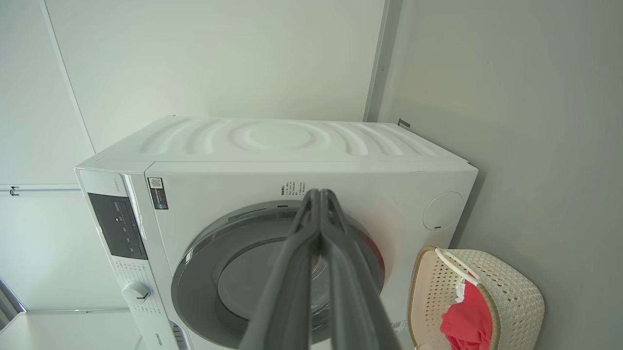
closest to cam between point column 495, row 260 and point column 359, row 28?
point column 495, row 260

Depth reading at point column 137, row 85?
~758 millimeters

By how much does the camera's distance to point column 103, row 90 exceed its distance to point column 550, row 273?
~398 millimeters

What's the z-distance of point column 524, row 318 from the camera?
~336 millimeters

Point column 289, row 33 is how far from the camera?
~759 millimeters

